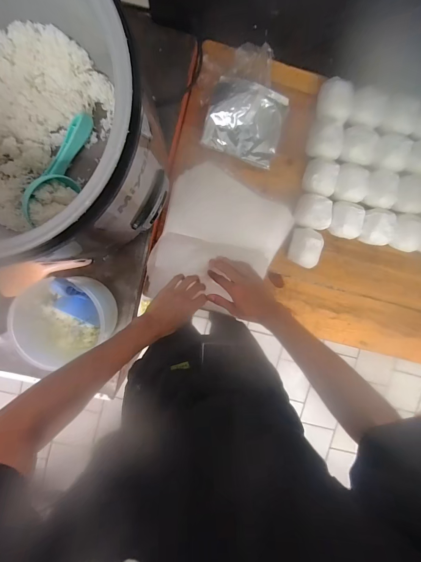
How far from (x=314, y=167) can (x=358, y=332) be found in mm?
409

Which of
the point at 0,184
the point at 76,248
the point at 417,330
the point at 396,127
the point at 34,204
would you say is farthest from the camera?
the point at 417,330

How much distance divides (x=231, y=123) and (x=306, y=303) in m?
0.448

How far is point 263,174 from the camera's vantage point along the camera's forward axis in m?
0.674

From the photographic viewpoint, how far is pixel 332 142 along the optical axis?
0.652 m

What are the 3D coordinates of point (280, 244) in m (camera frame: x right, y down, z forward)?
(0.163, -0.085, 0.686)

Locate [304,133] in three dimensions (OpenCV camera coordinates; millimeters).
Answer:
(218, -341, 681)

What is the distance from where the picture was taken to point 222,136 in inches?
25.69

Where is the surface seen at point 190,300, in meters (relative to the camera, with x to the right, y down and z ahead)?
(-0.039, 0.039, 0.581)

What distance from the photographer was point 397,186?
666mm

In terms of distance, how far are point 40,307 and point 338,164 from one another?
0.710m

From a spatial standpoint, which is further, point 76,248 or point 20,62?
point 76,248

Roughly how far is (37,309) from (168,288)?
0.899ft

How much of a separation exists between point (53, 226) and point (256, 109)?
0.513m

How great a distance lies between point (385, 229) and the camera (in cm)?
66.6

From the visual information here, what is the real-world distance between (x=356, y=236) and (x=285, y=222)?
16.4 cm

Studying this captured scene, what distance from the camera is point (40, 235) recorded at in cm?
31.9

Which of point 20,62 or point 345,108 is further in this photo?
point 345,108

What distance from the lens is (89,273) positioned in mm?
639

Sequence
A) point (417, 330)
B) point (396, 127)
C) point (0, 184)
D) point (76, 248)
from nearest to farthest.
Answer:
point (0, 184)
point (76, 248)
point (396, 127)
point (417, 330)

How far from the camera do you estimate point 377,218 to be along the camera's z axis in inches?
25.76

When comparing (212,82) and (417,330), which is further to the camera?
(417,330)

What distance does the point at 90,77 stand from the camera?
1.572ft
